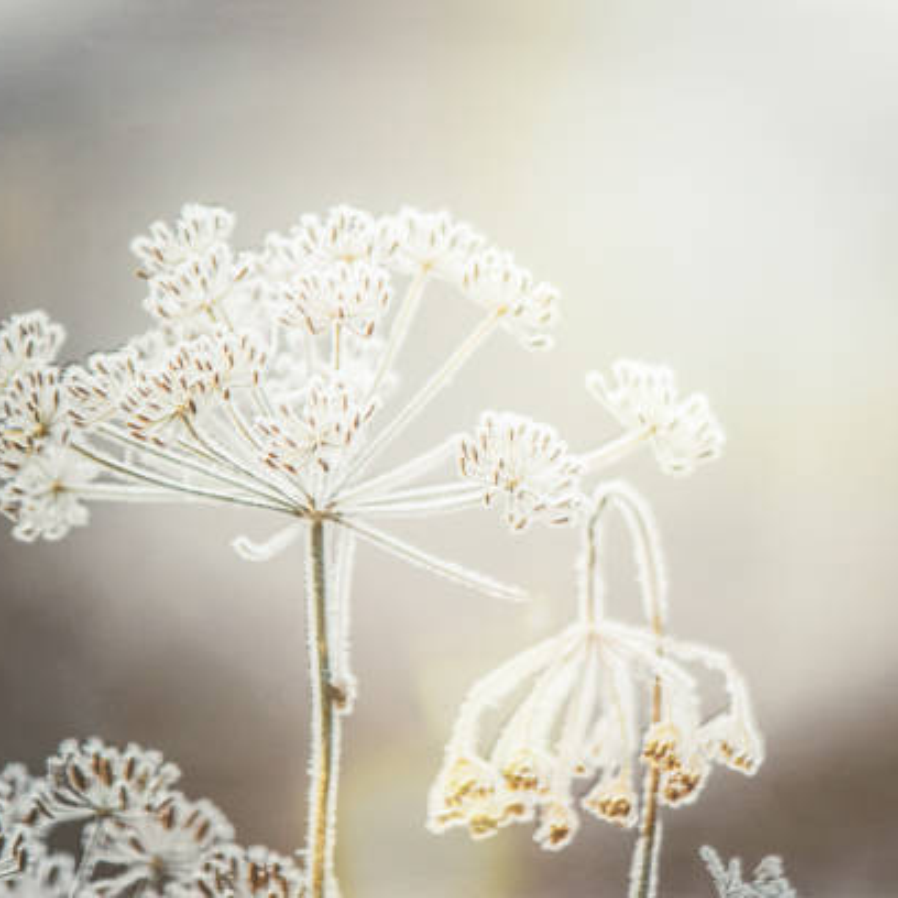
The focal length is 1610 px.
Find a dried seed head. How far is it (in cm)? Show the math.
Location: (102, 782)
Edge pixels: (34, 791), (177, 771)
Span in the image = √((177 − 34)² + (791 − 771)²) = 144 px
Actual span ≈ 1.6 cm
Distance from the camera = focal length × actual span ÷ span in the image = 1610 × 1.6 ÷ 144 = 17.9 cm
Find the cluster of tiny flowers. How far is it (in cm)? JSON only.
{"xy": [296, 390], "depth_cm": 17.1}
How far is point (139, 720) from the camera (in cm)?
17.9
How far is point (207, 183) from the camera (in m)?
0.181
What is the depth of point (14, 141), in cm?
18.1
